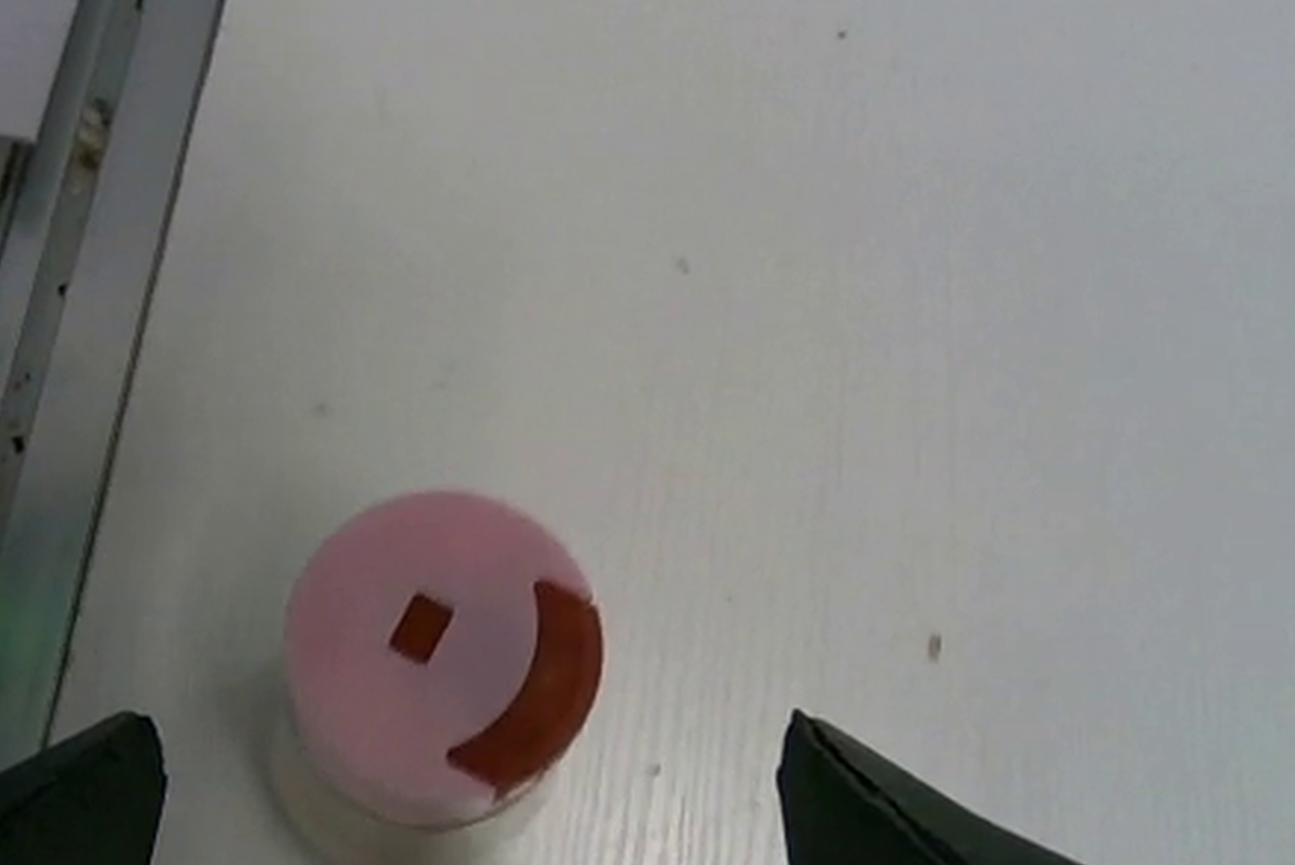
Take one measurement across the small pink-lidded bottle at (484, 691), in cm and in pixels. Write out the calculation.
Real span ≈ 4.3 cm
Opposite edges: (287, 670), (592, 703)
Apparent span = sqrt((592 - 287)^2 + (703 - 670)^2) = 307 px
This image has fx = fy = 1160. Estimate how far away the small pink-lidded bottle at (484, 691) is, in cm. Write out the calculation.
Distance = focal length * real span / apparent span = 1160 * 4.3 / 307 = 16.2 cm
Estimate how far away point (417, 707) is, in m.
0.162
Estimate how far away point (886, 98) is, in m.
0.332
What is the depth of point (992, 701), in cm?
28.9
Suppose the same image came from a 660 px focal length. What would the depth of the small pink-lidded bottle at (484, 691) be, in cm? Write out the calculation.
Distance = focal length * real span / apparent span = 660 * 4.3 / 307 = 9.2 cm
